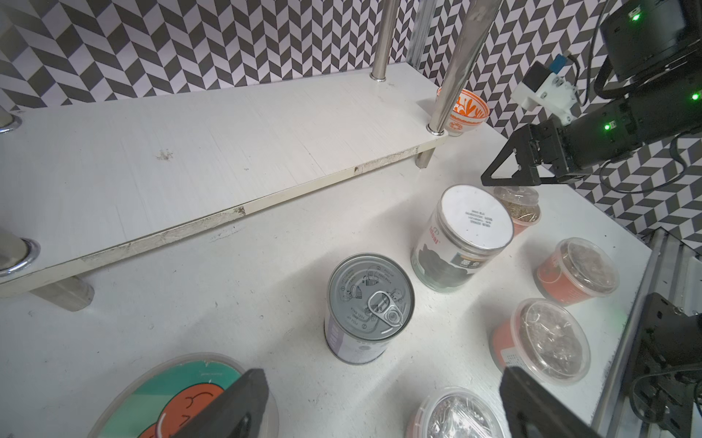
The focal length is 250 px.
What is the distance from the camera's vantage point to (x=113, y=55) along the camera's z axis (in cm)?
34.6

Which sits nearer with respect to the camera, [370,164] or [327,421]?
[327,421]

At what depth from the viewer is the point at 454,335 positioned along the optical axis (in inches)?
11.25

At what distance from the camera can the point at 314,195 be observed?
35.6 centimetres

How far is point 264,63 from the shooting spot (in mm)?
473

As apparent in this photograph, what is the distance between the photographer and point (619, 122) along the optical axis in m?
0.25

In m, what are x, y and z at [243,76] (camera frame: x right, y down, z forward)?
(-0.240, -0.277, 0.464)

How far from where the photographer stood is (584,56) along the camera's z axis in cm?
46.7

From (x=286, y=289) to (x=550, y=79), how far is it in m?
0.38

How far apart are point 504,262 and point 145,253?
450 mm

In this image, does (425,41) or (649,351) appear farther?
(425,41)

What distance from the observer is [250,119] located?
0.32 metres

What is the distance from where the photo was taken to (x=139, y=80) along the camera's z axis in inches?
14.90

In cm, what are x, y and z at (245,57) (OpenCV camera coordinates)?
(-22.6, -29.9, 44.6)

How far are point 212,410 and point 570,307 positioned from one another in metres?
0.43

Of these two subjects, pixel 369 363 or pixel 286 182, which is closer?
pixel 369 363

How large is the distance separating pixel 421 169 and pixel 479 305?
9.33 inches

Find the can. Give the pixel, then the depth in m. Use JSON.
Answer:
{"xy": [370, 300], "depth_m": 0.203}
